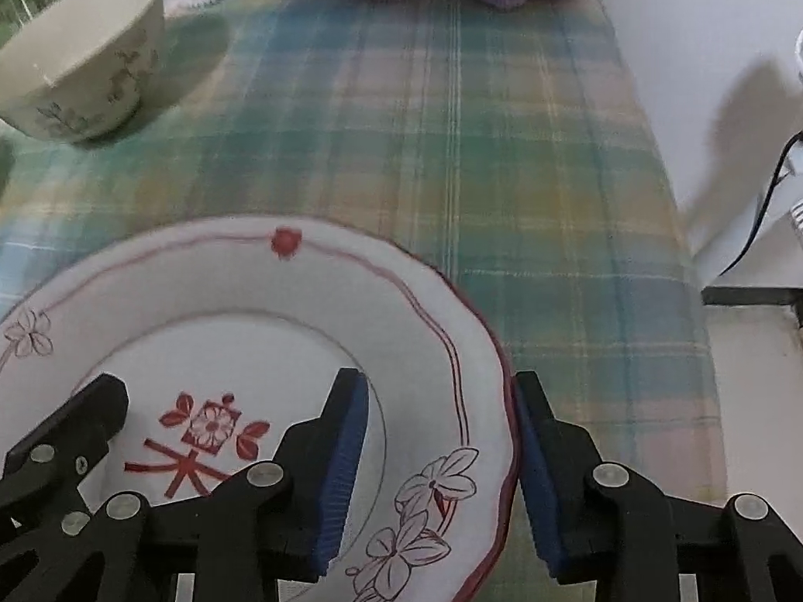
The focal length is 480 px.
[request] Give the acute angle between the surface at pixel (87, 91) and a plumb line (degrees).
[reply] 16
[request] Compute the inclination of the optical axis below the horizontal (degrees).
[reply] 65
